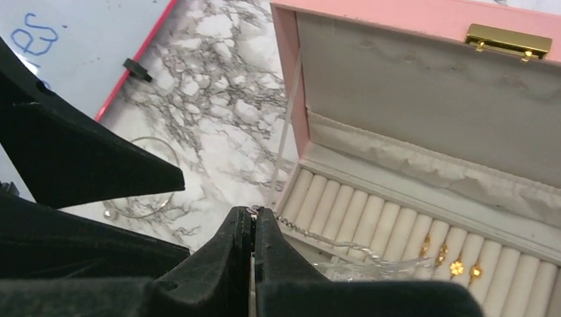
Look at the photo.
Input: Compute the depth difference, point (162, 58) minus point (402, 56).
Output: By about 308 mm.
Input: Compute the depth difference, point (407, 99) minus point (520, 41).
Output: By about 84 mm.
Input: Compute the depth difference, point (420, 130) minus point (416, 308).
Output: By about 227 mm.
